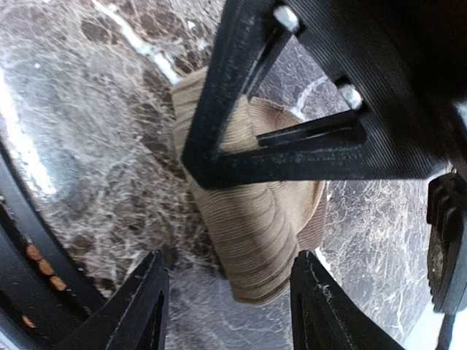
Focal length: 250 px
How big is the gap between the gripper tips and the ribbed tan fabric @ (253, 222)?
0.8 in
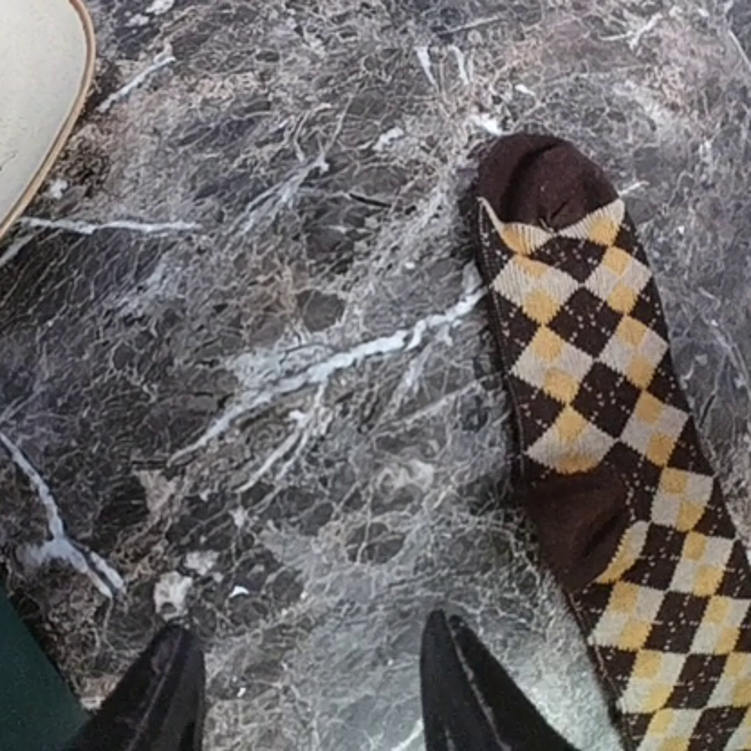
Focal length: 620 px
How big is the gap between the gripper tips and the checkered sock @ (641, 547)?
6.2 in
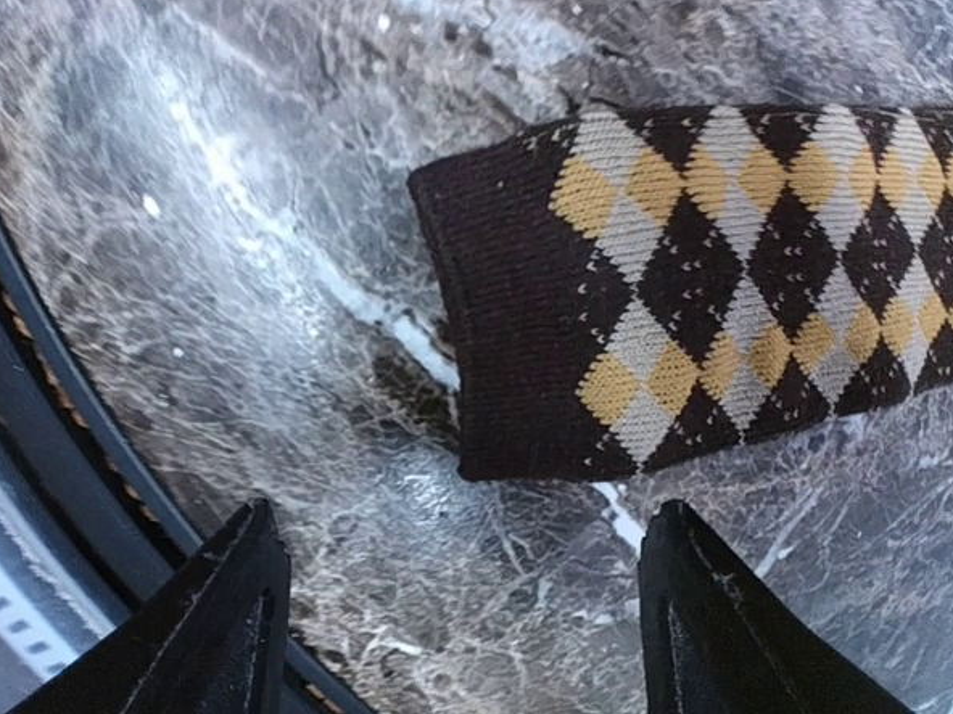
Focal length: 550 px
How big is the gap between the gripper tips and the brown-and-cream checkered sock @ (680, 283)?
2.6 in
